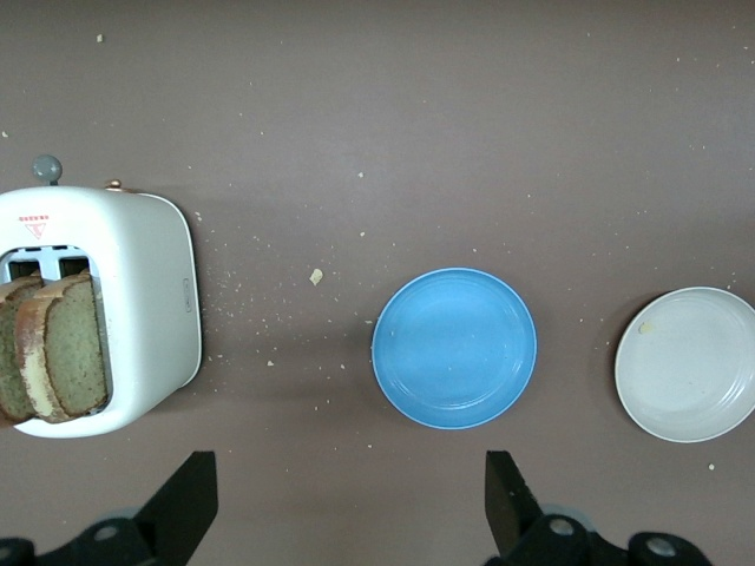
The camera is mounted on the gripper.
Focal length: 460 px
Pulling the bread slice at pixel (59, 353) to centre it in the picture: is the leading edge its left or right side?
right
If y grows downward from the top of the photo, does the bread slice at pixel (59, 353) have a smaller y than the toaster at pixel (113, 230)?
no
